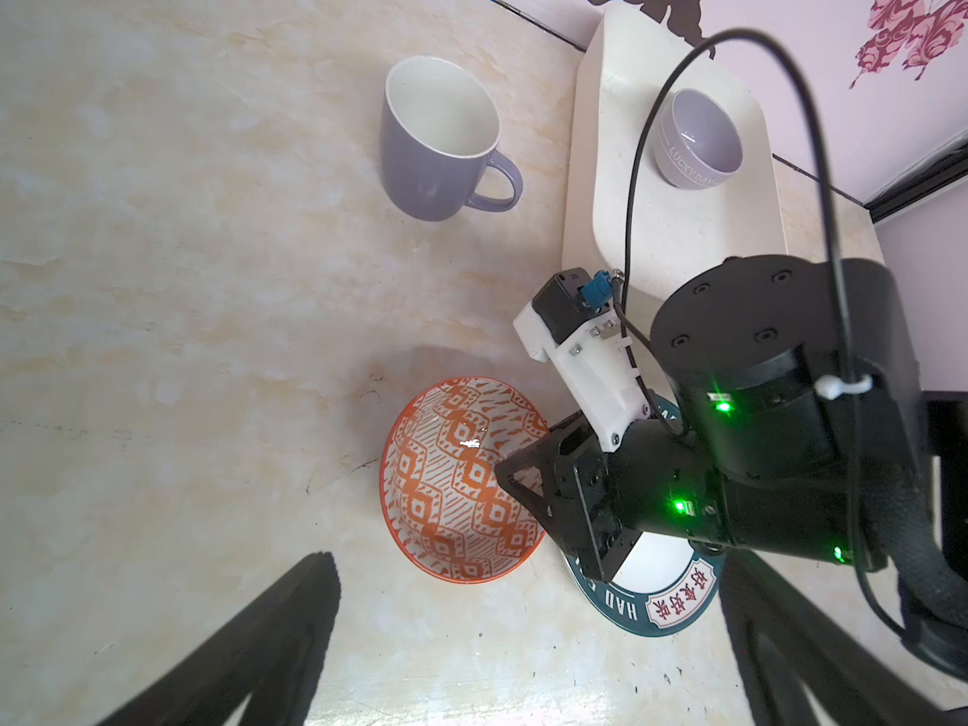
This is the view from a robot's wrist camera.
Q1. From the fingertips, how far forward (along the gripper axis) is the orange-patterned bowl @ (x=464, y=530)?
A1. About 0.140 meters, forward only.

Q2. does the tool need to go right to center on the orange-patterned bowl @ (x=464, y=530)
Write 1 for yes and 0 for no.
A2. 0

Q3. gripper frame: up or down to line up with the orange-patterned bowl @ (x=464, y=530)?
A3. Go down.

